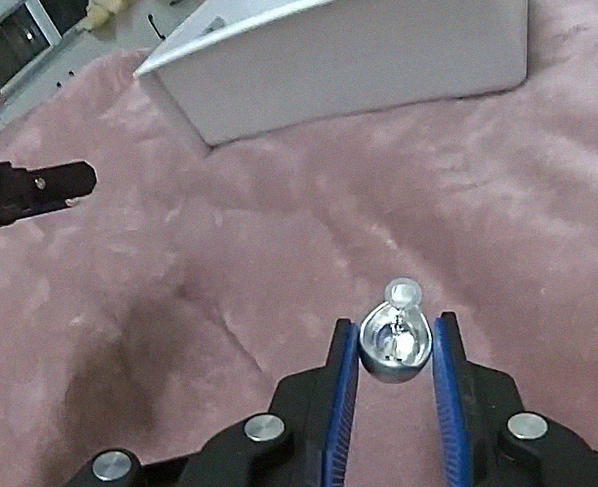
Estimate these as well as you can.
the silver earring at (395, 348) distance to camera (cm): 11.7
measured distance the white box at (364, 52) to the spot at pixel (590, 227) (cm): 19.0
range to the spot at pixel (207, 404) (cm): 24.5
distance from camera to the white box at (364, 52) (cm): 30.5
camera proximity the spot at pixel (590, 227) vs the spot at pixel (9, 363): spot at pixel (590, 227)
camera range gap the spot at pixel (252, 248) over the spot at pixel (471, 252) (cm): 10.1
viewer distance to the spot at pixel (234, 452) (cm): 7.7
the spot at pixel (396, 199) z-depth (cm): 26.3
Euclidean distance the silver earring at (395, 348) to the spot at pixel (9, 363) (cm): 40.2
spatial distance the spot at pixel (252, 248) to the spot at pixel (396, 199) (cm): 9.9
